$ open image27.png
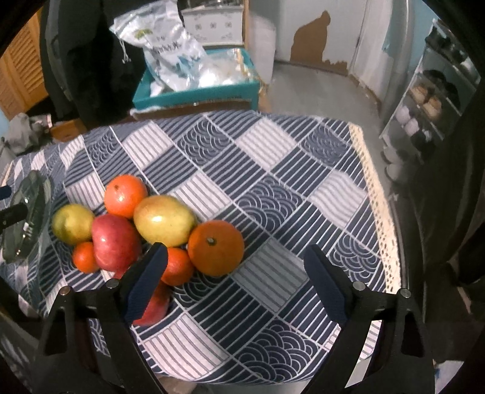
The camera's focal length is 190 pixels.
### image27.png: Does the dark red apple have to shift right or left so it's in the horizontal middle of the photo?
right

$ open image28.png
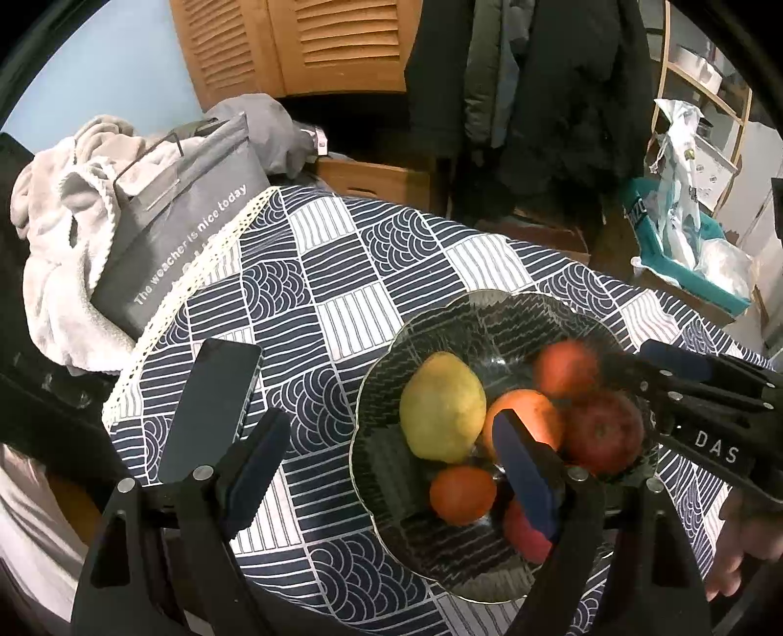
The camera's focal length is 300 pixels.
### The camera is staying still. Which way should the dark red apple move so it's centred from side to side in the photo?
left

